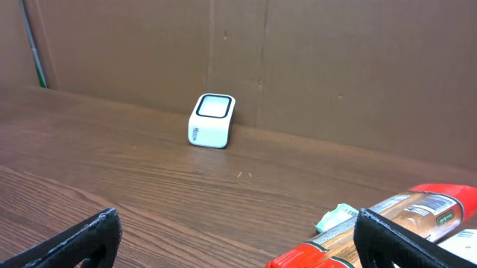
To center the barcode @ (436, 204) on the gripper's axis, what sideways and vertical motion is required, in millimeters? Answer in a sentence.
Go 234 millimetres to the right and 122 millimetres down.
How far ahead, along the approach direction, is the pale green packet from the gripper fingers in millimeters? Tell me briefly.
Looks like 197 millimetres.
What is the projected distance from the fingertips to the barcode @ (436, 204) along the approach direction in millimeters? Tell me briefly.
Estimated 151 millimetres.
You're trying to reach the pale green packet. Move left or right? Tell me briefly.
Hmm, right.
